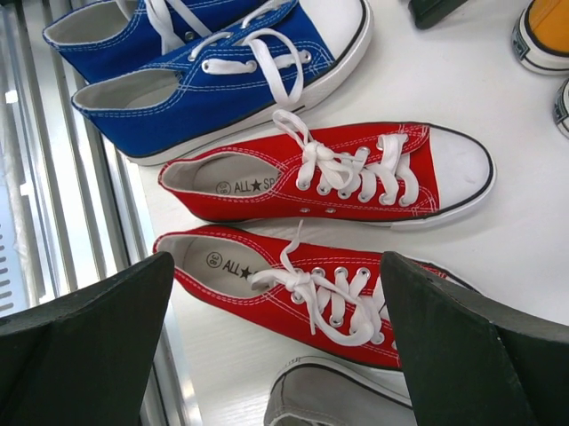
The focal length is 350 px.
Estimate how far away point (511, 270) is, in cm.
28.2
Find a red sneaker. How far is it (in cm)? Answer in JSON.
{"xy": [407, 175], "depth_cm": 25.1}
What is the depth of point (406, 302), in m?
0.12
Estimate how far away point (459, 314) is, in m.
0.09
